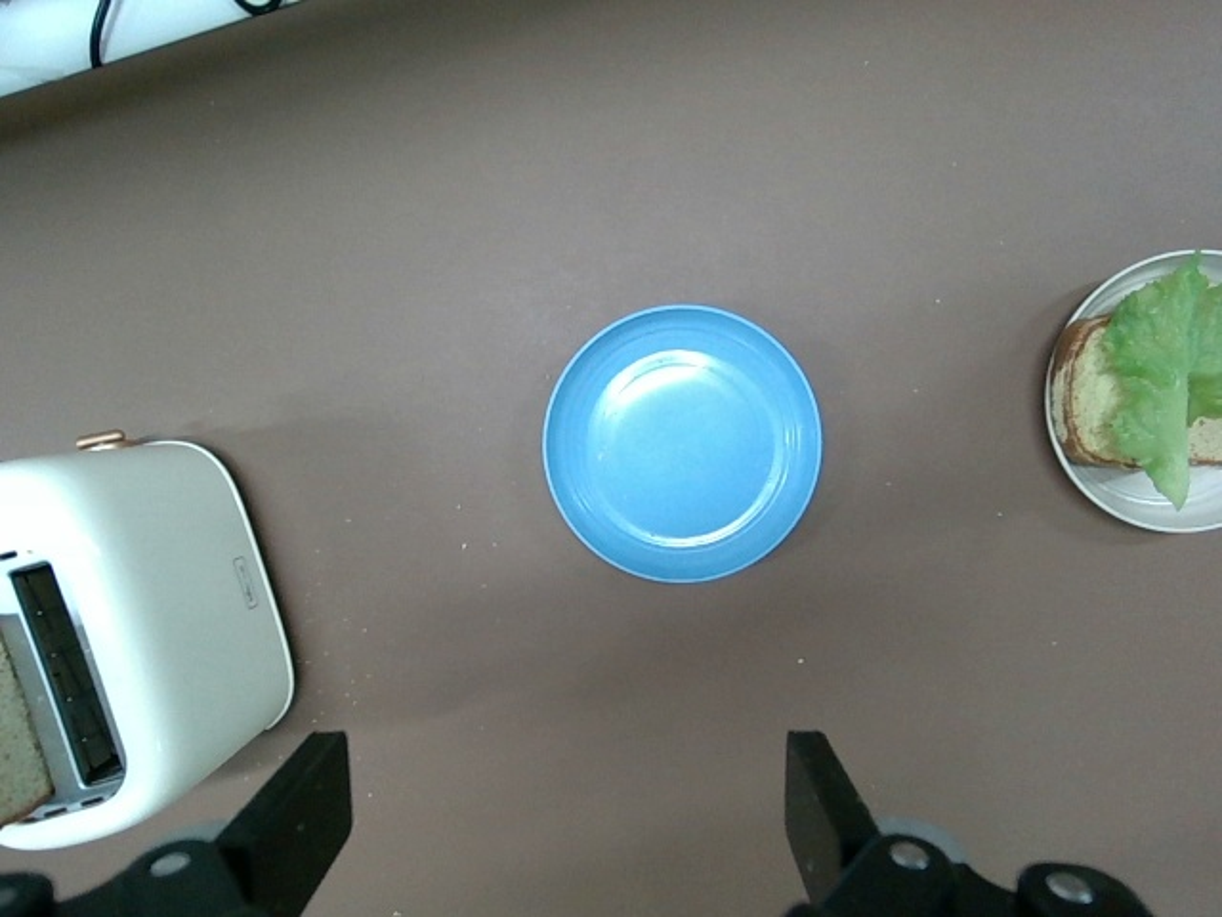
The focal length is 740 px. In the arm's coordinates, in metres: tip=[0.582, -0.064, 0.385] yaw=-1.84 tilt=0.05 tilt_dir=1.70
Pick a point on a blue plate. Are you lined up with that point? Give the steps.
Blue plate: pixel (682, 442)
Where the gripper would land: (625, 495)
Offset right in the image ≈ 0.042 m
Offset up in the image ≈ 0.039 m
Image right, in the arm's axes = (cos(yaw), sin(yaw)) = (cos(-1.84), sin(-1.84)) = (-0.266, -0.964)
Image up, in the arm's axes = (-sin(yaw), cos(yaw)) = (0.964, -0.266)
Move = offset right · image right + offset up · image up = 0.042 · (-0.266, -0.964) + 0.039 · (0.964, -0.266) = (0.026, -0.051) m
Target = tip + move = (0.582, -0.064) + (0.026, -0.051) = (0.608, -0.115) m
Length of the move = √(0.026² + (-0.051)²) = 0.057 m
Lined up (within 0.02 m)? 0.057 ≥ 0.02, so no
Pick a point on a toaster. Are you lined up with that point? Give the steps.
Toaster: pixel (157, 629)
Where the gripper would land: (625, 495)
Offset right in the image ≈ -0.268 m
Offset up in the image ≈ -0.054 m
Image right, in the arm's axes = (cos(yaw), sin(yaw)) = (cos(-1.84), sin(-1.84)) = (-0.266, -0.964)
Image up, in the arm's axes = (-sin(yaw), cos(yaw)) = (0.964, -0.266)
Move = offset right · image right + offset up · image up = -0.268 · (-0.266, -0.964) + (-0.054) · (0.964, -0.266) = (0.019, 0.273) m
Target = tip + move = (0.582, -0.064) + (0.019, 0.273) = (0.601, 0.209) m
Length of the move = √(0.019² + 0.273²) = 0.274 m
Lined up (within 0.02 m)? 0.274 ≥ 0.02, so no
